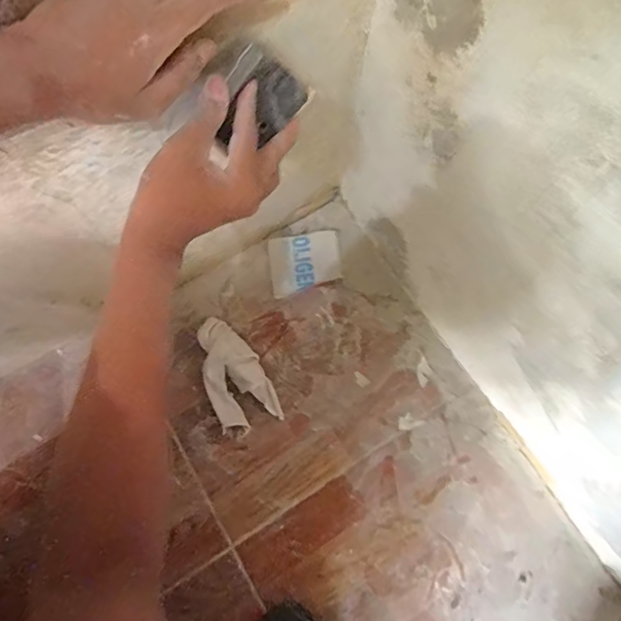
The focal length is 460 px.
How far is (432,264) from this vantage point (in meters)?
0.526

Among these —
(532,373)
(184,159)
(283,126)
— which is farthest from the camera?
(532,373)

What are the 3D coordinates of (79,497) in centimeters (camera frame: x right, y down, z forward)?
(-28.3, 22.8, 56.0)

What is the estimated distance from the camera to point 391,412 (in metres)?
0.593

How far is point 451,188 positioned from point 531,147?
0.110 metres

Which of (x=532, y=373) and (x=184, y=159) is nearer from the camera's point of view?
(x=184, y=159)

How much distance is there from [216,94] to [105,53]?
7.5 cm

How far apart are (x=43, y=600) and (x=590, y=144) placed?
0.678 metres

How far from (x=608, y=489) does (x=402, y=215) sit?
0.348 metres

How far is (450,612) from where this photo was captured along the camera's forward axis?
526 millimetres

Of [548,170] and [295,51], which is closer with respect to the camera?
[548,170]

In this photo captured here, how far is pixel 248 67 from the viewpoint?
1.057ft

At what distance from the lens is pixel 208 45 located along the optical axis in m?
0.309

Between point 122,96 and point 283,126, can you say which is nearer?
point 122,96

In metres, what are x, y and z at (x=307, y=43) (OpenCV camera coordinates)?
(-0.002, -0.225, 0.385)

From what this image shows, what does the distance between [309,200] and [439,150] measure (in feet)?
0.883

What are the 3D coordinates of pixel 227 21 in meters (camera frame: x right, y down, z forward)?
(-0.060, -0.210, 0.332)

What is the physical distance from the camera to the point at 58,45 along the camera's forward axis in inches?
10.55

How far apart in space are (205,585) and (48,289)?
378 mm

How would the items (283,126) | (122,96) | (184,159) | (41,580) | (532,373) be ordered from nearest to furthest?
(122,96)
(184,159)
(283,126)
(532,373)
(41,580)

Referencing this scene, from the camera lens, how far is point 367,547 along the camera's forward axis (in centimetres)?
54.6

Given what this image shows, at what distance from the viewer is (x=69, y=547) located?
537 millimetres

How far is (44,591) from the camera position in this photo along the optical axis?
52.0 centimetres
